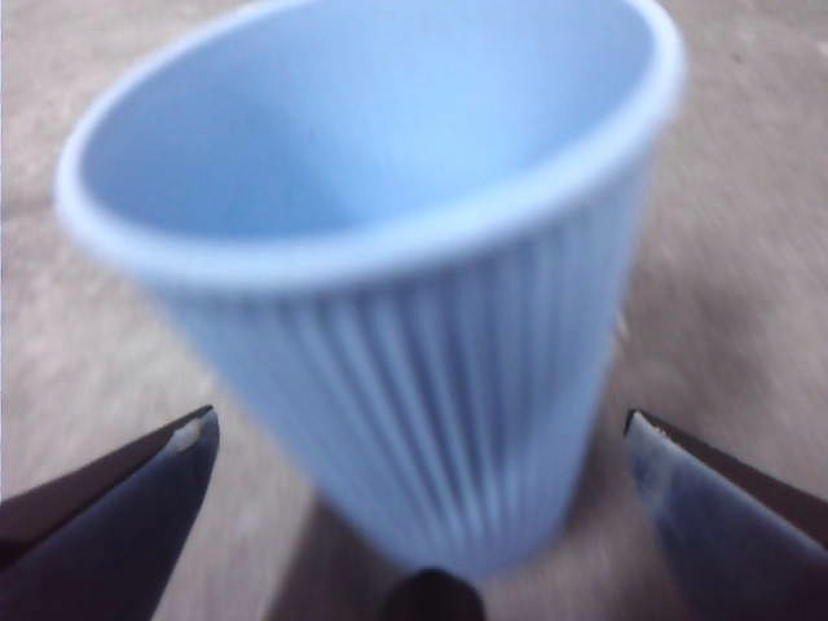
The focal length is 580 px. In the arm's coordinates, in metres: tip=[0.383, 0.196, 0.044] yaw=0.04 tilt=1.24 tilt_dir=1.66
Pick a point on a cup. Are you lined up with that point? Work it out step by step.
Cup: at (388, 259)
Spot straight below the gripper: (438, 490)
Error right in the image ≈ 0.006 m, after correcting for the viewing angle (in raw pixels, the point is left of the landing spot)
Error up in the image ≈ -0.042 m, after correcting for the viewing angle (in raw pixels, the point is above the landing spot)
Image right, in the arm's axes = (cos(yaw), sin(yaw)) = (cos(0.04), sin(0.04)) = (0.999, 0.040)
Image up, in the arm's axes = (-sin(yaw), cos(yaw)) = (-0.040, 0.999)
Move = error right × image right + error up × image up = 0.006 × (0.999, 0.040) + (-0.042) × (-0.040, 0.999) = (0.008, -0.042) m
Target = tip + move = (0.383, 0.196) + (0.008, -0.042) = (0.391, 0.154) m
Distance to move = √(0.008² + (-0.042)²) = 0.043 m
Lined up (within 0.02 m)? 0.043 ≥ 0.02, so no
